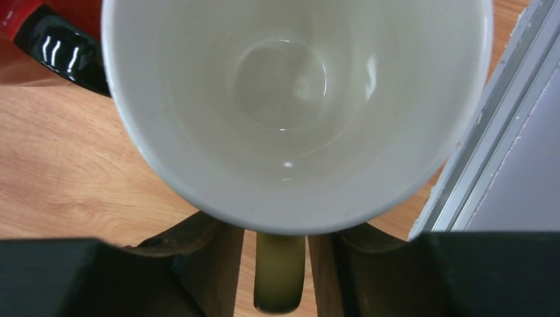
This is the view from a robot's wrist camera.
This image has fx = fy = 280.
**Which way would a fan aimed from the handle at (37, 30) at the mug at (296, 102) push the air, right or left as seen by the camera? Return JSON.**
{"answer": "right"}

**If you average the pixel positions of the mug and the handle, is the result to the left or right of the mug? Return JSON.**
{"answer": "left"}

